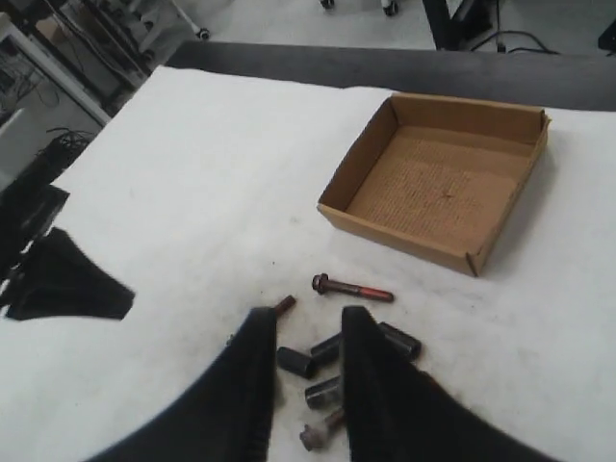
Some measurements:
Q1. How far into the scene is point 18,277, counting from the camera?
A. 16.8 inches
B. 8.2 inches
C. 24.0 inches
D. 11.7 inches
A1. D

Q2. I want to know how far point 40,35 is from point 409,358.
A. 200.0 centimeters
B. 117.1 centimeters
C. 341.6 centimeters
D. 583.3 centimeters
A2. A

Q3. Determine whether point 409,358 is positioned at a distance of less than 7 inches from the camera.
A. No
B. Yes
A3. A

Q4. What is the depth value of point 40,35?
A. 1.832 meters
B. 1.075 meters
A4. A

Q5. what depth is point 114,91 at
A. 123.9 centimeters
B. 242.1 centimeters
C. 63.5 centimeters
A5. B

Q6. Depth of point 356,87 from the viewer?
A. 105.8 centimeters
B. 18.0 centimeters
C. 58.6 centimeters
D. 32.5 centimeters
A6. C

